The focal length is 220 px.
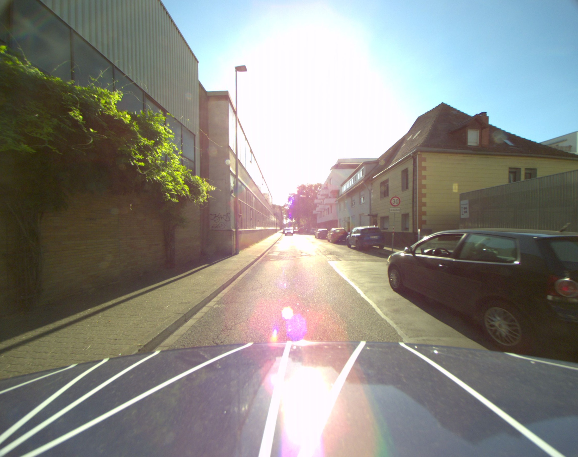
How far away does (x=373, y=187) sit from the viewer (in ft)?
67.8

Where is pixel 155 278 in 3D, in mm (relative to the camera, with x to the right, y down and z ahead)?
(-4017, 1516, 6577)

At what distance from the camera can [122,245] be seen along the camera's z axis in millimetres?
5787

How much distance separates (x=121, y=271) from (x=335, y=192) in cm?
4547

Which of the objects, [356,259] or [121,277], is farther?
[356,259]

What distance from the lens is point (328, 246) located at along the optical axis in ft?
51.7

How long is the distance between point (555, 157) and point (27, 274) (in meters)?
25.8

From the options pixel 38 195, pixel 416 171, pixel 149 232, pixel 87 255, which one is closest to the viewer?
pixel 38 195

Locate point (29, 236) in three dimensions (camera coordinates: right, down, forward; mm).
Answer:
(-4307, 132, 3641)

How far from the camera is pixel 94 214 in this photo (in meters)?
5.00

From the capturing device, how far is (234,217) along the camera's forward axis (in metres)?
12.7

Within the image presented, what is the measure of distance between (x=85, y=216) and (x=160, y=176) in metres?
1.75

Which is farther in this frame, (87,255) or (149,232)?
(149,232)

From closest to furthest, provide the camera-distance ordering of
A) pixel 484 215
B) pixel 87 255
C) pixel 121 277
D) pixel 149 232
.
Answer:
pixel 87 255, pixel 121 277, pixel 149 232, pixel 484 215

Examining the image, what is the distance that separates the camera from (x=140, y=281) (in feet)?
20.5

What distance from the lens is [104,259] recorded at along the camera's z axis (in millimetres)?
5234

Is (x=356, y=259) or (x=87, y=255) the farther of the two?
(x=356, y=259)

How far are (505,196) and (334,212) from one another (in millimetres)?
36136

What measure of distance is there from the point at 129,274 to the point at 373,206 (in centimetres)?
1975

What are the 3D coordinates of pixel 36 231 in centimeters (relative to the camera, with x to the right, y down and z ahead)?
(-448, 7, 389)

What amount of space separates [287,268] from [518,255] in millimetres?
7237

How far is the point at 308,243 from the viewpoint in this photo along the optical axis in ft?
60.6

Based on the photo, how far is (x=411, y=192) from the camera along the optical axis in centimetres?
1398
